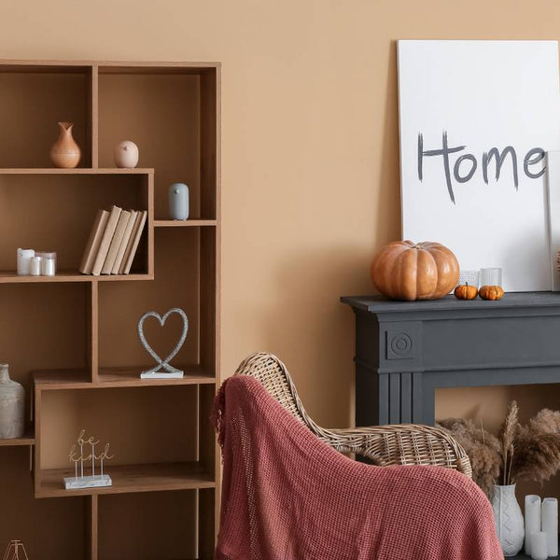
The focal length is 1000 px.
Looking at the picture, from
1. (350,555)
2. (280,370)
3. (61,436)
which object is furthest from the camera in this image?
(61,436)

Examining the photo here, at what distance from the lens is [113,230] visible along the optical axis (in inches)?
127

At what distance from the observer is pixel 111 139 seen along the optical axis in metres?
3.46

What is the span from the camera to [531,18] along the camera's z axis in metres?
3.72

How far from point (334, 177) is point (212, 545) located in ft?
4.48

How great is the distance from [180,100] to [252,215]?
475mm

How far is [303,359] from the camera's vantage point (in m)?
3.65

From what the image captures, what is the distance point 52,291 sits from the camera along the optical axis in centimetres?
348

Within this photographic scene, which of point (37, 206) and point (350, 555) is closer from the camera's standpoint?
point (350, 555)

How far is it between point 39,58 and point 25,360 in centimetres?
103

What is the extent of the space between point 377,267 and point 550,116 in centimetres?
93

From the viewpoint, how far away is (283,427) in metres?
2.58

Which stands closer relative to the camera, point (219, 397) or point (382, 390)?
point (219, 397)

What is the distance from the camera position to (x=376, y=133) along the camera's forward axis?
364cm

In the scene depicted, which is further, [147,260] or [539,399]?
[539,399]

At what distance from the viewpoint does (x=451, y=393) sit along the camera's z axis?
3783 mm

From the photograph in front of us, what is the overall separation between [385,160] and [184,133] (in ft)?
2.42

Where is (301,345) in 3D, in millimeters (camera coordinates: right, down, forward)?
(80, 240, 3645)

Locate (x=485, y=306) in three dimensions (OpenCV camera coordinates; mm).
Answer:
(696, 90, 3383)

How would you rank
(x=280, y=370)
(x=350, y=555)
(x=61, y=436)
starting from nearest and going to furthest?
(x=350, y=555) → (x=280, y=370) → (x=61, y=436)

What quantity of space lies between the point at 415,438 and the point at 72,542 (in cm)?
139

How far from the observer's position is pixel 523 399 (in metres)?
3.86

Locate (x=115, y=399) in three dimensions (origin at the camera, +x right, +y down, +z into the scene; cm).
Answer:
(-58, 43, 355)
